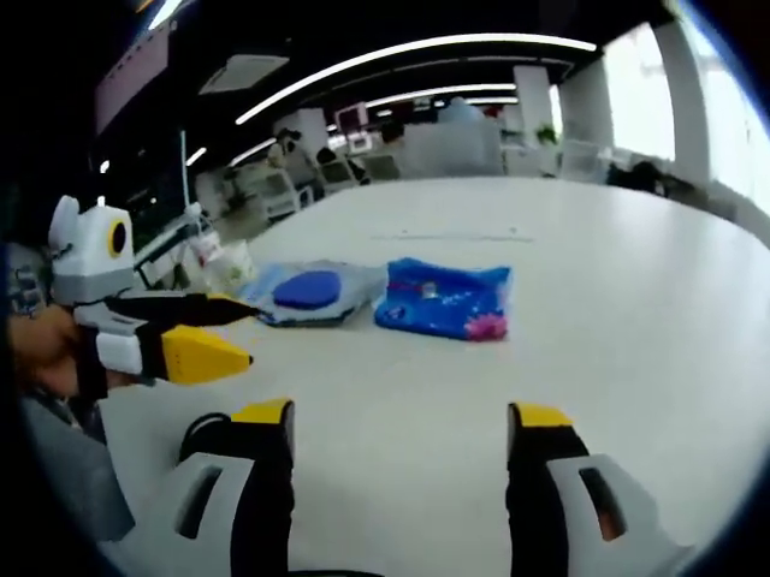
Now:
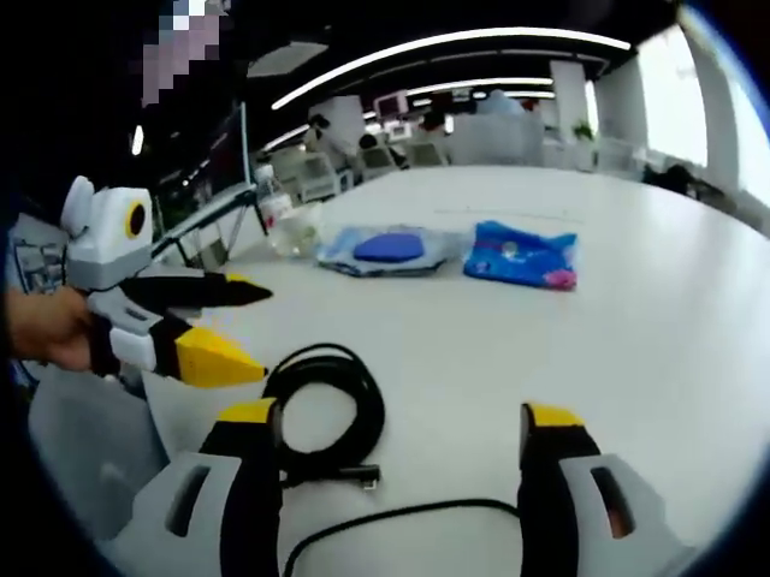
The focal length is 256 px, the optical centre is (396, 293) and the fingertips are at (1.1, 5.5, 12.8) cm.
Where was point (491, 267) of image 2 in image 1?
[406, 314]
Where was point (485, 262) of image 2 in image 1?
[399, 308]
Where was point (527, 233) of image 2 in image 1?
[450, 269]
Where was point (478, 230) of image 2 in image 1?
[391, 269]
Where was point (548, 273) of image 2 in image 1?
[470, 321]
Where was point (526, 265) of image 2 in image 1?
[447, 310]
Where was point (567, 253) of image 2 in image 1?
[499, 291]
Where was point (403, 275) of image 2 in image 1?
[314, 326]
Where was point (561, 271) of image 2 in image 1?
[488, 316]
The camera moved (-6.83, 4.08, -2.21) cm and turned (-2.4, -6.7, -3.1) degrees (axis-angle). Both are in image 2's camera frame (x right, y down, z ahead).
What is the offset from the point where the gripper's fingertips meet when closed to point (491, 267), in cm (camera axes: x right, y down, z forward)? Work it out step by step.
Same point in image 1: (406, 314)
Lens distortion: too large to triangulate
Estimated depth ≈ 27.2 cm
Right of the camera ≈ 10.6 cm
Down from the camera ≈ -2.9 cm
Offset = (right, down, depth) − fingertips = (10.6, -2.9, 27.2) − (1.1, 5.5, 12.8) = (9.5, -8.4, 14.4) cm
Is that point where the fingertips would close? no
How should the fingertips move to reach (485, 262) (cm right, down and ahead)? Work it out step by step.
Same point in image 1: (399, 308)
Lens distortion: too large to triangulate
Estimated depth ≈ 28.1 cm
Right of the camera ≈ 10.3 cm
Down from the camera ≈ -3.5 cm
Offset = (right, down, depth) − fingertips = (10.3, -3.5, 28.1) − (1.1, 5.5, 12.8) = (9.2, -9.0, 15.3) cm
Is that point where the fingertips would close? no
